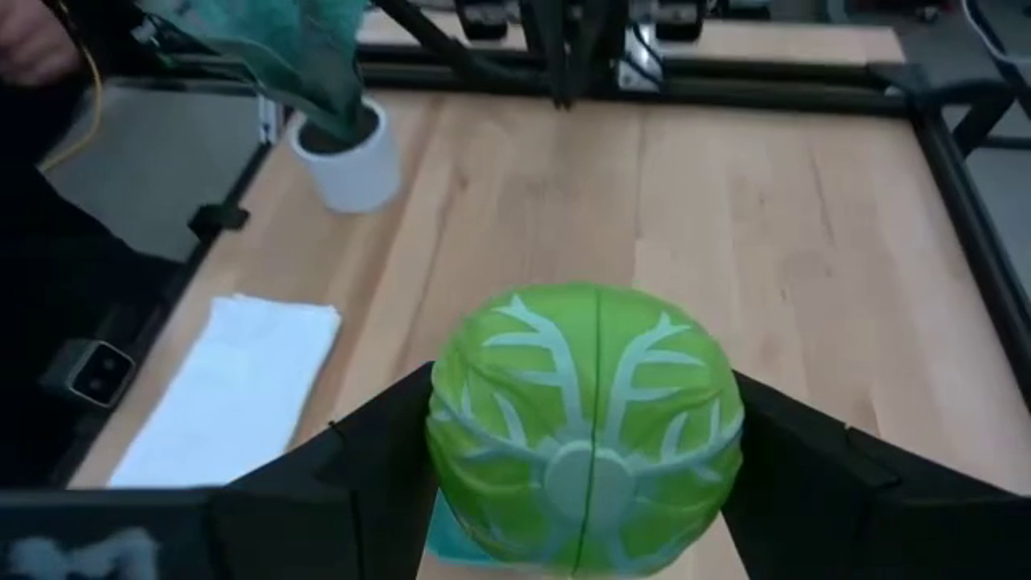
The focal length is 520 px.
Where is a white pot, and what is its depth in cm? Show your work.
Location: (356, 174)
Opposite edges: (311, 174), (396, 145)
Apparent span = √((396 - 311)² + (174 - 145)²) = 90 px
Physical span ≈ 9.0 cm
Distance = focal length × physical span / apparent span = 520 × 9.0 / 90 = 52.0 cm
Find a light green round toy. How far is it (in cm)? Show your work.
Location: (585, 419)
Opposite edges: (427, 429), (740, 429)
Apparent span = 740 - 427 = 313 px
Physical span ≈ 4.9 cm
Distance = focal length × physical span / apparent span = 520 × 4.9 / 313 = 8.1 cm
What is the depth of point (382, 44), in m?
0.71
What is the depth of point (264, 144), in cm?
62.8
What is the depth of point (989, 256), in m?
0.48
